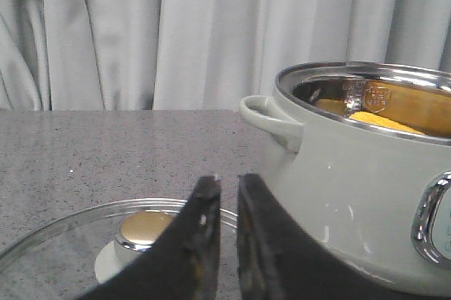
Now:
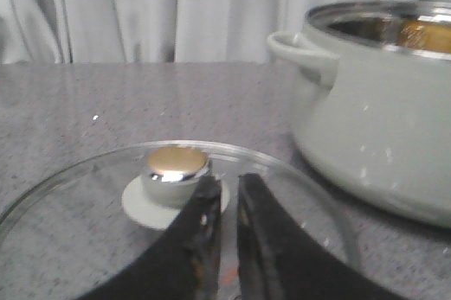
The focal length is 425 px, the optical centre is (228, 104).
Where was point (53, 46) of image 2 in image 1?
[32, 94]
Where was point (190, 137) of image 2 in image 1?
[165, 193]
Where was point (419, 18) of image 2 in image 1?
[381, 78]
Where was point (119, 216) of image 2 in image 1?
[91, 282]
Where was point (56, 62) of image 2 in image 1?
[35, 110]
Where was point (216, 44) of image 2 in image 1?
[194, 92]
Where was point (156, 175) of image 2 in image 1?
[128, 244]
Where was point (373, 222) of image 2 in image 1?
hidden
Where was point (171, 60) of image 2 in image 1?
[150, 108]
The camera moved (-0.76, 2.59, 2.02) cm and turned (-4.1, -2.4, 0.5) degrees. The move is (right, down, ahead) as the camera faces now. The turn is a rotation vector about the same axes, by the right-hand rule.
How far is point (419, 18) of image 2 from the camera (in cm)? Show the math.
Match in image 1: (381, 78)
Lens distortion: small
With the camera's turn undone = (381, 78) rotated by (4.1, 2.4, -0.5) degrees = (402, 45)
Disparity in y = 45 - 18 = 27 px
Pixels from centre = 45 - 104 = -59 px
Depth = (focal length * move down - pixels from centre * move ahead) / disparity = (425 * 2.59 - (-59) * 2.02) / 27 = (1100.75 - (-119.18)) / 27 = 1219.93 / 27 = 45.2 cm
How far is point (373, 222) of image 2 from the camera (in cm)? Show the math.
Match in image 1: hidden, so can't triangulate
Depth by eye: about 32.5 cm
